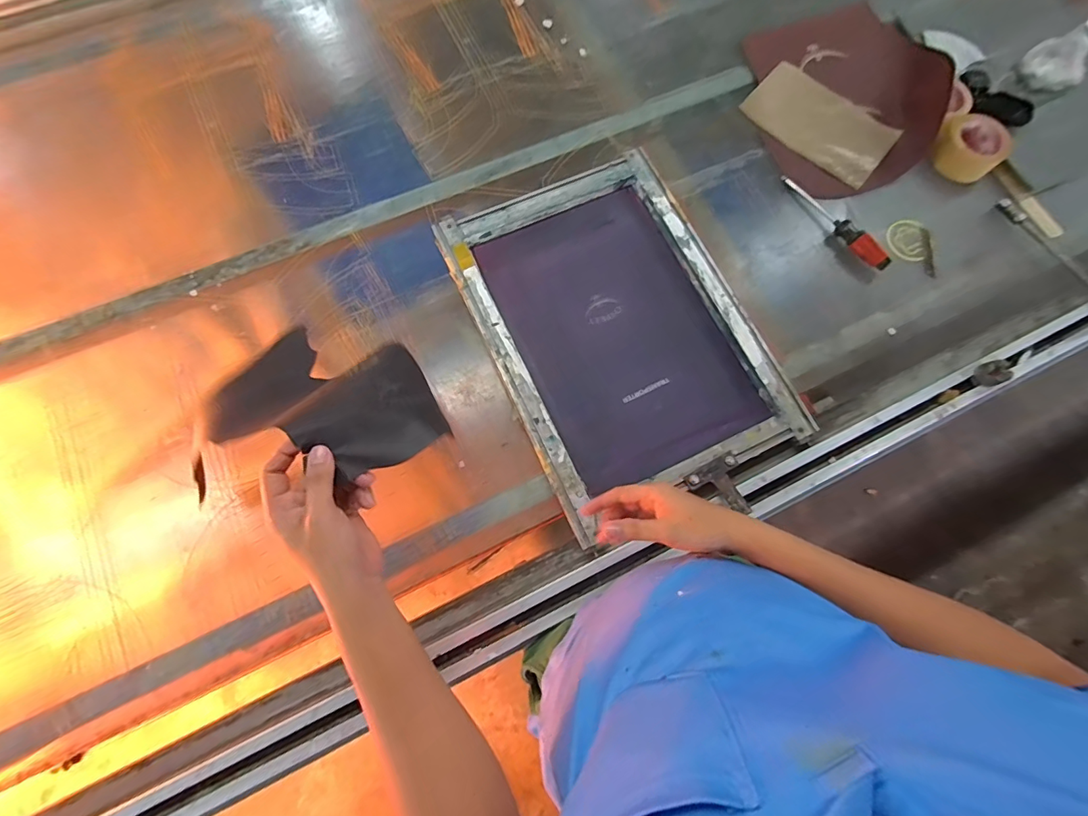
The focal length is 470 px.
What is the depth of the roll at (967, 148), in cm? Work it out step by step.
Endpoints: (932, 148), (1012, 148)
Actual size: about 14.2 cm
Apparent size = 1012 - 932 = 80 px
Depth = focal length * actual size / apparent size = 470 * 14.2 / 80 = 83.4 cm
